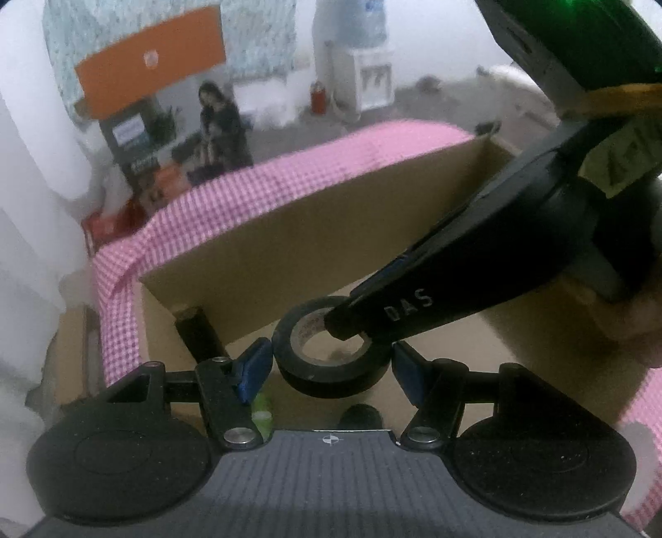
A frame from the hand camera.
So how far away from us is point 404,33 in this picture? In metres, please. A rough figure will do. 1.35
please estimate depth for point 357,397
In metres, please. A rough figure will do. 0.21
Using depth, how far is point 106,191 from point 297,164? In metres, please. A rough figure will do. 1.22
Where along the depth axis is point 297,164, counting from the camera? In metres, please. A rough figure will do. 0.37
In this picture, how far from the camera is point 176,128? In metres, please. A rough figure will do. 0.79
